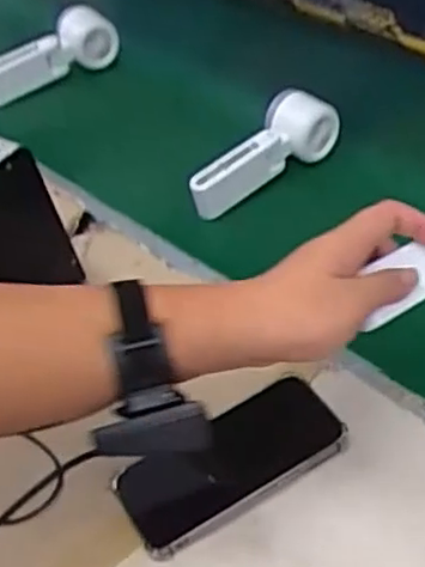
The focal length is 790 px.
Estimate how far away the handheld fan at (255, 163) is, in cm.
76.8
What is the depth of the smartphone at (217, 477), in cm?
55.9
